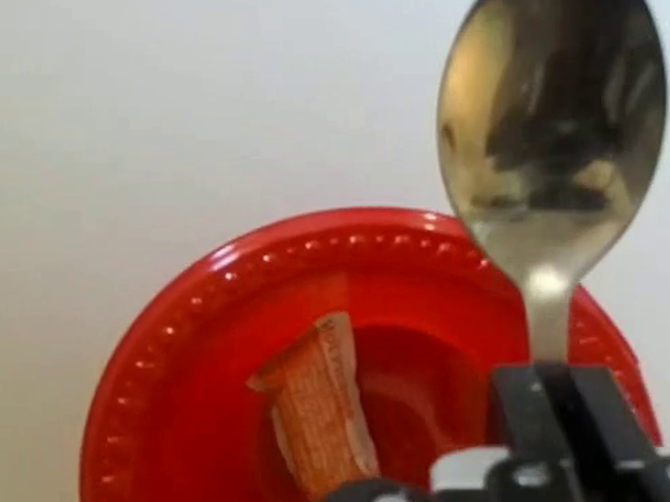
**What is the distance between the spoon @ (552,121) and the red bowl @ (192,454), measured point to point? (Unit: cm)**
14.8 cm

**Depth reading at the spoon @ (552,121)? (Unit: cm)**
16.6 cm

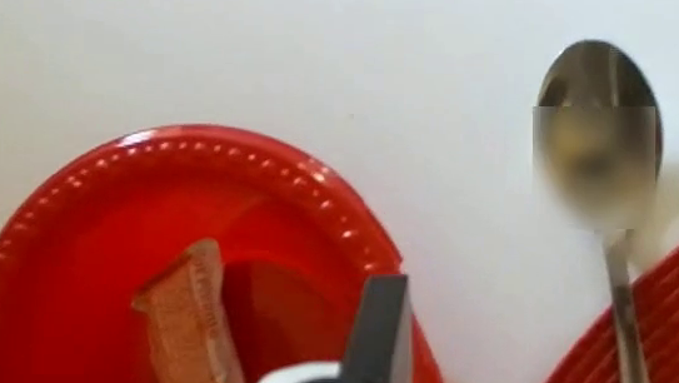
**What is the distance between the point at (650,252) and the small red bowl @ (48,322), measured point to point? (Unit: cm)**
18.4 cm

**Depth reading at the small red bowl @ (48,322)? (Unit: cm)**
29.8 cm

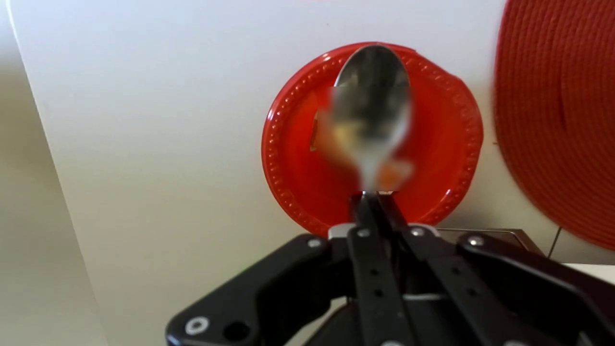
**What is the distance between the small red bowl @ (447,125) and the point at (463,127), measured point to point? (Unit: cm)**
1.6 cm

**Depth reading at the point at (428,80)? (Unit: cm)**
21.9 cm

